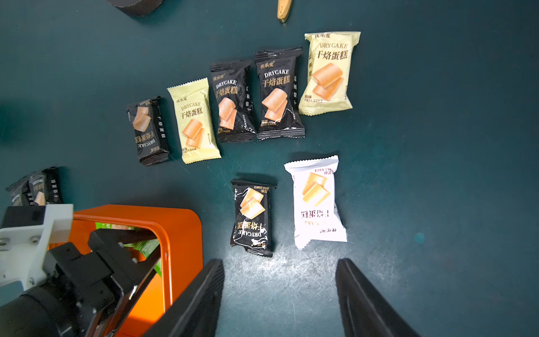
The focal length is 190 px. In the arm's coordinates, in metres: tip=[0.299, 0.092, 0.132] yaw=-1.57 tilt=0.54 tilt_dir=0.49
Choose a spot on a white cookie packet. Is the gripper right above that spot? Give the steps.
White cookie packet: pixel (317, 220)
Where the gripper would land: (299, 218)
Gap right in the image ~ 0.018 m
Gap up in the image ~ -0.001 m
Image right, in the arm's axes = (cos(yaw), sin(yaw)) = (cos(-1.57), sin(-1.57)) = (0.001, -1.000)
Image up, in the arm's axes = (-sin(yaw), cos(yaw)) = (1.000, 0.001)
Move = gap right * image right + gap up * image up = 0.018 * (0.001, -1.000) + (-0.001) * (1.000, 0.001) = (-0.001, -0.018) m
Target = tip + move = (0.299, 0.092) + (-0.001, -0.018) = (0.298, 0.074) m
Length of the move = sqrt((-0.001)**2 + (-0.018)**2) = 0.018 m
Lined up (within 0.02 m)? 0.018 < 0.02, so yes
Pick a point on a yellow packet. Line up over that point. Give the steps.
Yellow packet: pixel (189, 94)
Where the gripper would land: (299, 218)
Gap right in the image ~ -0.138 m
Gap up in the image ~ 0.135 m
Image right, in the arm's axes = (cos(yaw), sin(yaw)) = (cos(-1.57), sin(-1.57)) = (0.001, -1.000)
Image up, in the arm's axes = (-sin(yaw), cos(yaw)) = (1.000, 0.001)
Move = gap right * image right + gap up * image up = -0.138 * (0.001, -1.000) + 0.135 * (1.000, 0.001) = (0.135, 0.138) m
Target = tip + move = (0.299, 0.092) + (0.135, 0.138) = (0.434, 0.230) m
Length of the move = sqrt(0.135**2 + 0.138**2) = 0.193 m
Lined up to begin with (within 0.02 m)? 0.193 >= 0.02, so no
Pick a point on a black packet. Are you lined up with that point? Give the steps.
Black packet: pixel (281, 123)
Where the gripper would land: (299, 218)
Gap right in the image ~ -0.019 m
Gap up in the image ~ 0.095 m
Image right, in the arm's axes = (cos(yaw), sin(yaw)) = (cos(-1.57), sin(-1.57)) = (0.001, -1.000)
Image up, in the arm's axes = (-sin(yaw), cos(yaw)) = (1.000, 0.001)
Move = gap right * image right + gap up * image up = -0.019 * (0.001, -1.000) + 0.095 * (1.000, 0.001) = (0.095, 0.019) m
Target = tip + move = (0.299, 0.092) + (0.095, 0.019) = (0.394, 0.111) m
Length of the move = sqrt(0.095**2 + 0.019**2) = 0.097 m
Lined up (within 0.02 m)? 0.097 >= 0.02, so no
